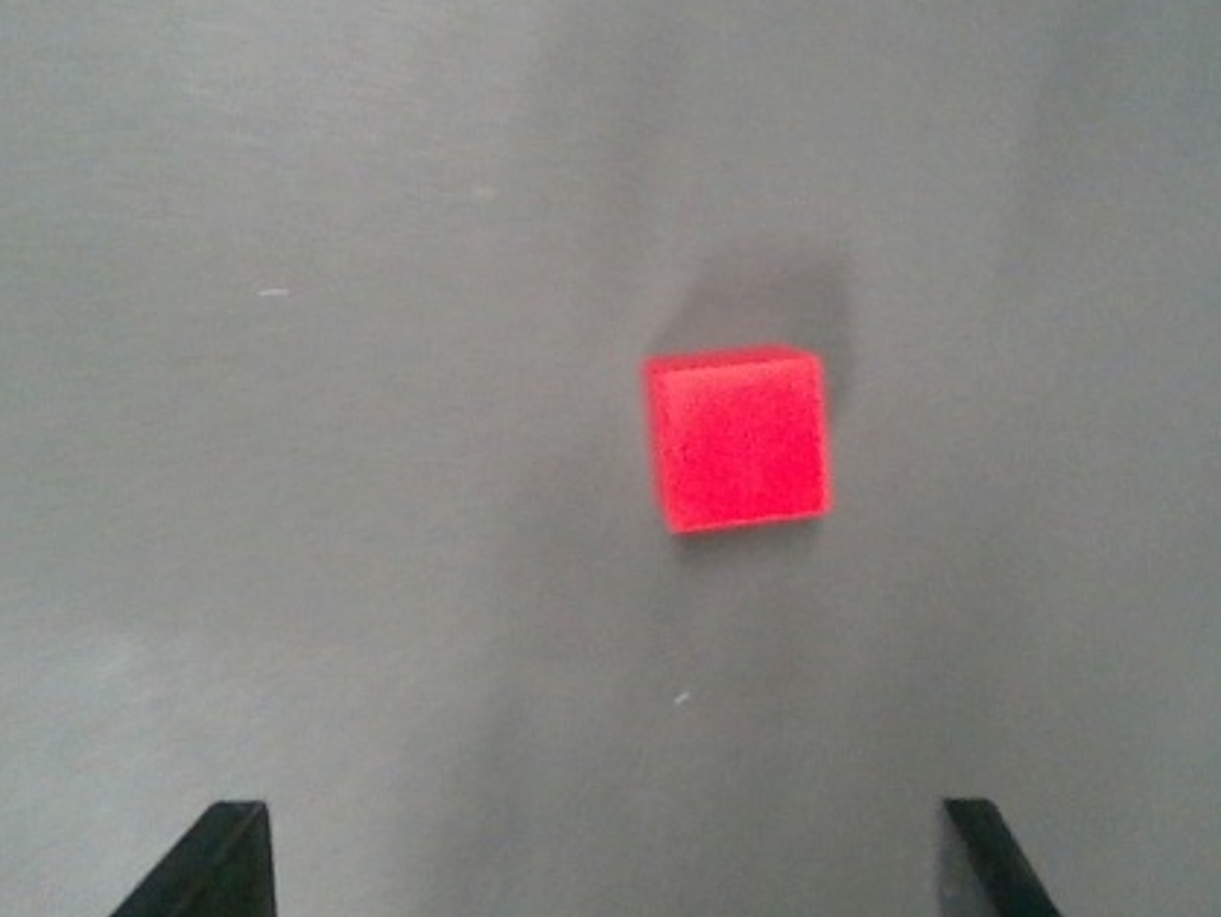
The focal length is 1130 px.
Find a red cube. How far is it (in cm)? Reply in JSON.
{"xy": [737, 439], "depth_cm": 23.9}
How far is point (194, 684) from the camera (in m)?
0.269
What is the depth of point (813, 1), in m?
0.263
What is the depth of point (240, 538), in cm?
26.5
